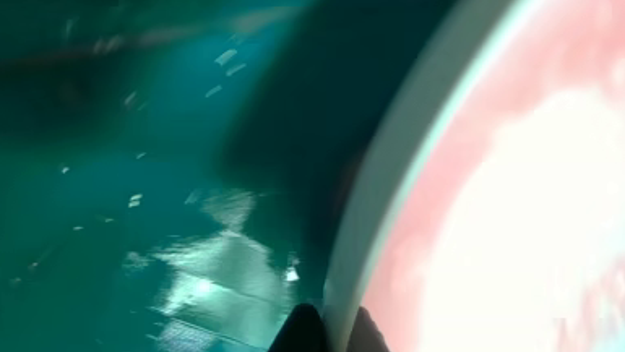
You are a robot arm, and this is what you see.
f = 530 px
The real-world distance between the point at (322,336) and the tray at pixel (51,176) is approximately 63 mm.
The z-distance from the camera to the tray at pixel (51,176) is 106 mm.
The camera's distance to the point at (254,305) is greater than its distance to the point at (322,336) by 52 mm.
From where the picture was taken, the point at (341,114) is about 117 mm away.
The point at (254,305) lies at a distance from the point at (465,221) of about 61 mm.
